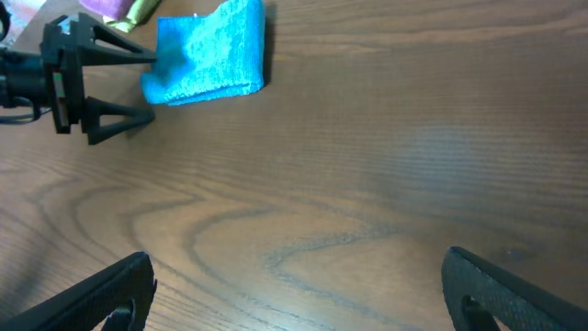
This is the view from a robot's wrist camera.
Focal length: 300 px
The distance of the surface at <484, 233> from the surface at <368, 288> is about 88 mm.
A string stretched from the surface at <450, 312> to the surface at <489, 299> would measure 23 mm.
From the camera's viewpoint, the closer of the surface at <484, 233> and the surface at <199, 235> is the surface at <484, 233>.
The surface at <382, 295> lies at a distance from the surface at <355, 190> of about 82 mm.
